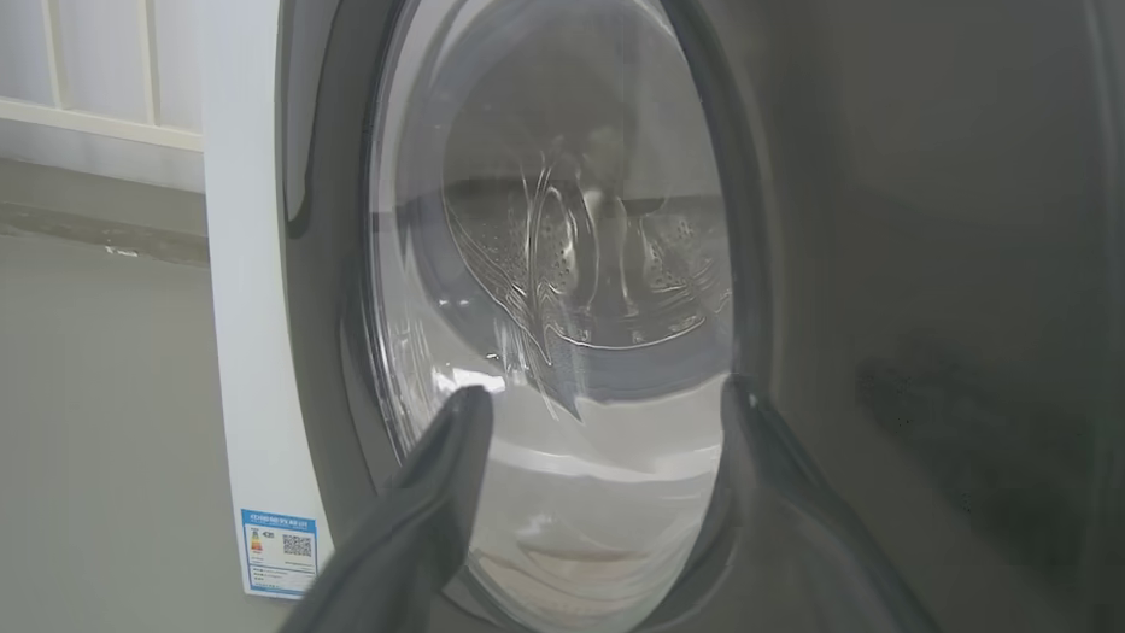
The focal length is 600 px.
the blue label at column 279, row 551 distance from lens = 22.1 inches.
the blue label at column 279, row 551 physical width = 2.9 inches.
